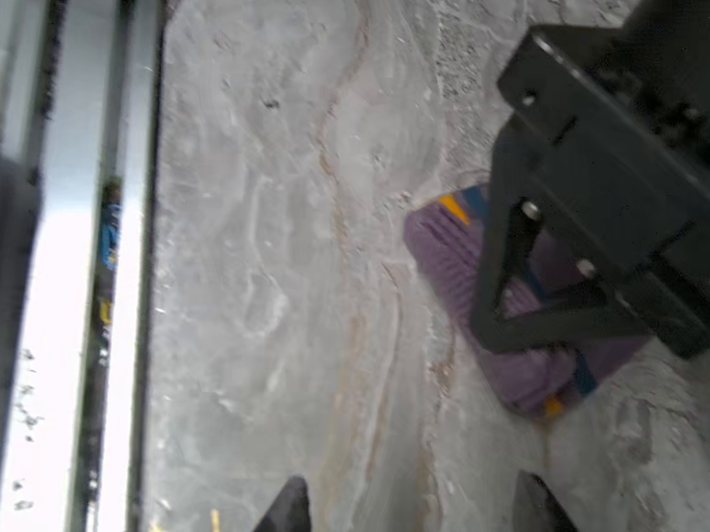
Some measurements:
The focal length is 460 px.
What is the distance between the camera and pixel (186, 490)? -> 0.175 m
What is the distance between the camera and pixel (396, 354)? -> 0.194 m
What is the distance between the camera and pixel (455, 265)? -> 0.183 m
What is the distance between the camera and pixel (689, 120)? -> 0.081 m
What is the distance between the camera and pixel (440, 472)? -> 0.181 m
What is the distance between the camera and pixel (428, 99)? -> 0.236 m
Tell me the distance from the viewpoint to pixel (540, 389). -> 0.165 m
